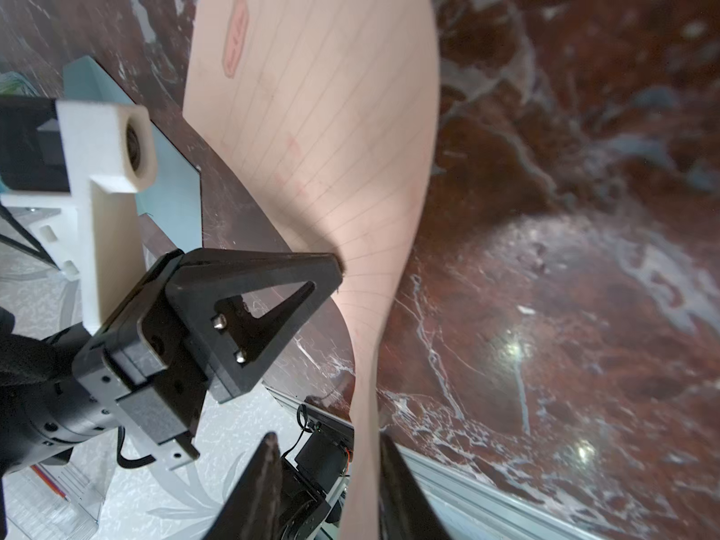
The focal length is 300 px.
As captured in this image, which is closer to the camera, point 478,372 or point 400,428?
point 478,372

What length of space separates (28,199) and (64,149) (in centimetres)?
2.3

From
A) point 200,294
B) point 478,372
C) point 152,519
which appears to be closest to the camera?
point 200,294

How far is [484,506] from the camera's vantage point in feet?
0.846

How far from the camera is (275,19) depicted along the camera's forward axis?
9.8cm

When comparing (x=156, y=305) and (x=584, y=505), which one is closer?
(x=156, y=305)

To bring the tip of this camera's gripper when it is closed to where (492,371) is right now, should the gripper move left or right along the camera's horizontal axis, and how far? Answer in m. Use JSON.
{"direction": "right", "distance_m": 0.070}

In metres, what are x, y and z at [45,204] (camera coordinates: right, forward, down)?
(-0.117, 0.099, -0.023)

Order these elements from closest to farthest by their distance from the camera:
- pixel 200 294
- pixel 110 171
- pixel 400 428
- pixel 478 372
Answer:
pixel 110 171, pixel 200 294, pixel 478 372, pixel 400 428

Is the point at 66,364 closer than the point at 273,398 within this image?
Yes

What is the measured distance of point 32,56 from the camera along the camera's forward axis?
0.899 ft

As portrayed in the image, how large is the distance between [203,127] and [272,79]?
0.245 feet

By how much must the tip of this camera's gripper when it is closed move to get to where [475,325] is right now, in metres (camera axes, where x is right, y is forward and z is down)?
(0.058, 0.039, -0.030)

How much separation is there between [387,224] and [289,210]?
0.208 feet

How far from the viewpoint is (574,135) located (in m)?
0.075

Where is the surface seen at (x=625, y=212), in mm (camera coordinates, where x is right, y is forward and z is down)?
(61, 79, -13)

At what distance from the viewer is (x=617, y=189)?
77mm

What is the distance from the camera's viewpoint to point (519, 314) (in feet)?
0.380

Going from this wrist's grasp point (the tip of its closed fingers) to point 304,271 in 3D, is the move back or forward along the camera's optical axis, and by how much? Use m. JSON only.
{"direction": "forward", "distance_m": 0.054}

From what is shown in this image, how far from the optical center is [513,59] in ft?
0.237

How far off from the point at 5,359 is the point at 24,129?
9.6 cm

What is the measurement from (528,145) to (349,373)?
225 mm

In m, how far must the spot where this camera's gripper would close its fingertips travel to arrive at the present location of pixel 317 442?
0.381

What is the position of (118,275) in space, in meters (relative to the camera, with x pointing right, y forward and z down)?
(-0.110, 0.125, 0.002)

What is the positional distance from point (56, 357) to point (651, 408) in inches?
9.43

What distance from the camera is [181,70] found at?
14.5 centimetres

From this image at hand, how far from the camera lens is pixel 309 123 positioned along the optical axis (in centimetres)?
11.7
